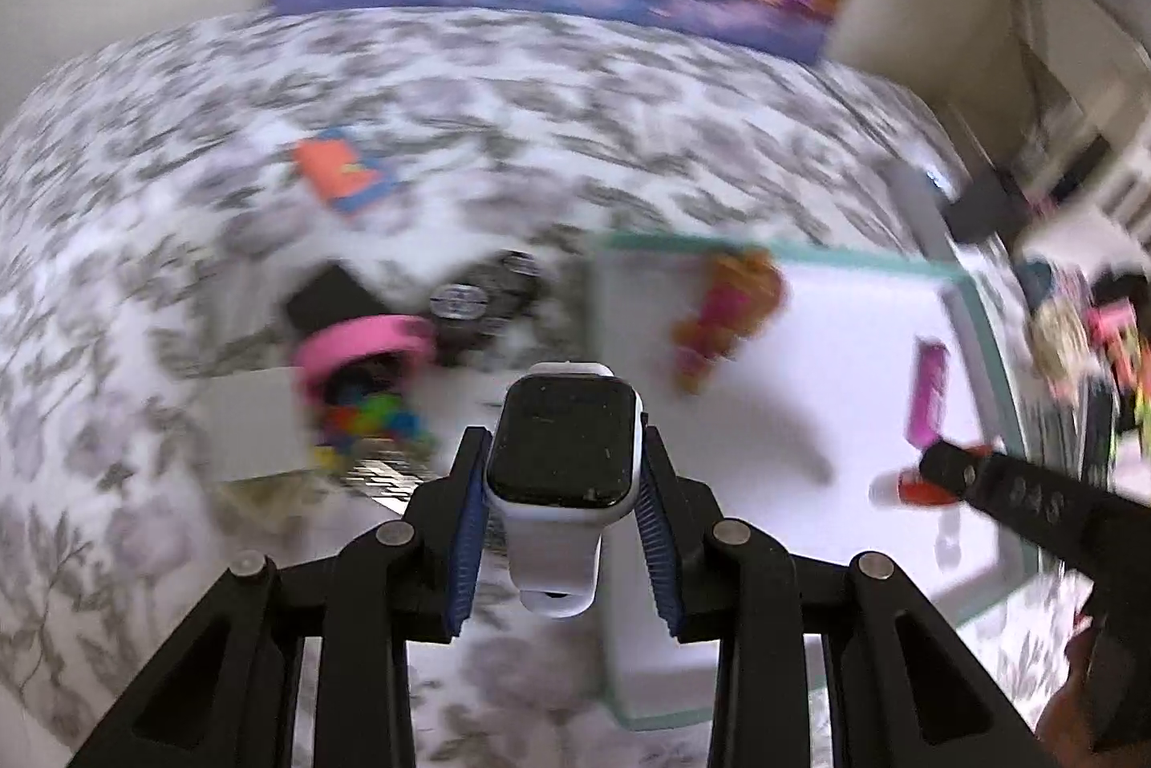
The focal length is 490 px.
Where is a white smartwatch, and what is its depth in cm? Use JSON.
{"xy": [565, 460], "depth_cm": 10.1}
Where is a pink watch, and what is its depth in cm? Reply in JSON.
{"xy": [342, 344], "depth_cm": 18.7}
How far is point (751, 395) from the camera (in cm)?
24.2
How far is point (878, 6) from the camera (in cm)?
39.8
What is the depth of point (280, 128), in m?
0.294
